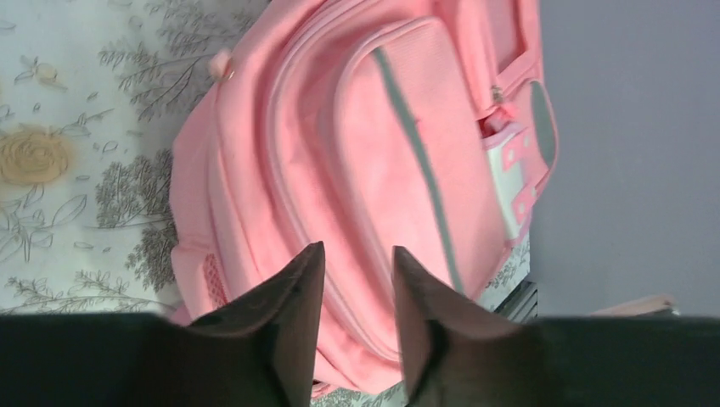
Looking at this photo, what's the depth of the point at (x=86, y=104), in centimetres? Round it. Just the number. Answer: 20
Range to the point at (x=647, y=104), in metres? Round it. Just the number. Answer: 0.57
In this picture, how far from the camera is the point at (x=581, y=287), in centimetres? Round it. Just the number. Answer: 71
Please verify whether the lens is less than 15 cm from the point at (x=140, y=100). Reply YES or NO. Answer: NO
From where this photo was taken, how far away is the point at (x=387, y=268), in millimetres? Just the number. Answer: 222
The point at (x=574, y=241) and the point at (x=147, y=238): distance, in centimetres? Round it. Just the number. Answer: 72
